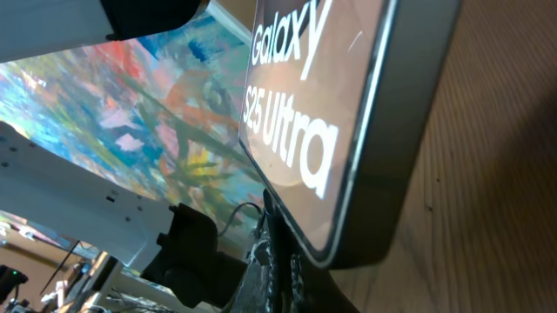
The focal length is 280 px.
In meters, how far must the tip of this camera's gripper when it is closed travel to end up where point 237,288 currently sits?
0.282

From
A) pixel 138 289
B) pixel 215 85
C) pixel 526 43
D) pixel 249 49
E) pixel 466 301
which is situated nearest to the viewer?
pixel 466 301

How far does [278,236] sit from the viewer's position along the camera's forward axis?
85 millimetres

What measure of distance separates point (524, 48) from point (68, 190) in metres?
0.483

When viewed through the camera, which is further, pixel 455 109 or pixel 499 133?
pixel 455 109

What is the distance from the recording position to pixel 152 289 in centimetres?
132.8

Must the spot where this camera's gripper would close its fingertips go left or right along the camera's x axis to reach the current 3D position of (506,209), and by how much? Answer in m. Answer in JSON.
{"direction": "right", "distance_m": 0.184}

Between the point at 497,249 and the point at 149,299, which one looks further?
the point at 149,299

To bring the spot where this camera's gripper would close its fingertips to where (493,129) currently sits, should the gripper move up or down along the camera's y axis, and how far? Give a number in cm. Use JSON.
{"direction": "up", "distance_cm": 5.9}

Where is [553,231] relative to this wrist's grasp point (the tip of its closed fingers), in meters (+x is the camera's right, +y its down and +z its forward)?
(0.191, 0.018, 0.099)

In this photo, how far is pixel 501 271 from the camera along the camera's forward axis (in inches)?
7.96

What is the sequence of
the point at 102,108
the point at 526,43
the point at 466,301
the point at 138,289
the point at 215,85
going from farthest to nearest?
the point at 138,289, the point at 102,108, the point at 215,85, the point at 526,43, the point at 466,301

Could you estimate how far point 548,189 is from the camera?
209mm

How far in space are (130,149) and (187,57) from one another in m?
0.631

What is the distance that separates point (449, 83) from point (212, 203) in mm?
1250

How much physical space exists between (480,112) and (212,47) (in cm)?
67.8

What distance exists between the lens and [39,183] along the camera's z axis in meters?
0.253

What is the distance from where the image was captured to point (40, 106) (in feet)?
3.853

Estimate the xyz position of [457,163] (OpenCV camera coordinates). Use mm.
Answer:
(181, 8, 279)

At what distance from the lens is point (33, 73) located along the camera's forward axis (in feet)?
3.408

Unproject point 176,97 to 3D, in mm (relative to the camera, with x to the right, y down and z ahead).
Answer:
(-338, -194, 957)

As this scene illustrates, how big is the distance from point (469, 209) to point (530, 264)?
60 millimetres

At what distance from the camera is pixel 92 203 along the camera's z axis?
0.274 metres

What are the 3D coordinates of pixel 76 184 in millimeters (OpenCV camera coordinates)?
(-196, 29, 275)

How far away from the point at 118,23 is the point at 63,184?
0.179m

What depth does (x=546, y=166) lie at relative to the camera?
21.8 centimetres

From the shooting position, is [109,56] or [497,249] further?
[109,56]
